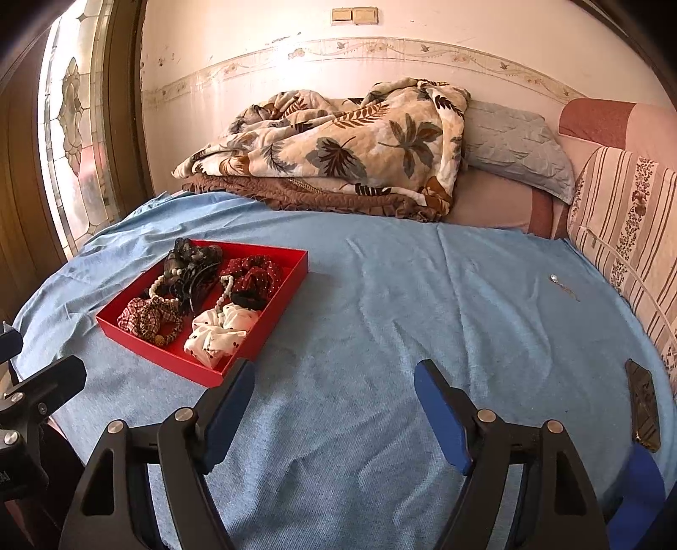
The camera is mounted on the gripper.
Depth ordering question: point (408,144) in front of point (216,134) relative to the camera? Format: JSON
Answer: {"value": true}
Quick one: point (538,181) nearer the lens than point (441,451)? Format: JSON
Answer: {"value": false}
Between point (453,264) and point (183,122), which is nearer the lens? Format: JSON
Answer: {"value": "point (453,264)"}
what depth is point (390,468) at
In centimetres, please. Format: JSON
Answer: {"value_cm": 16.5}
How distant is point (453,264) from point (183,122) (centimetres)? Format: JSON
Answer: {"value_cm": 127.9}
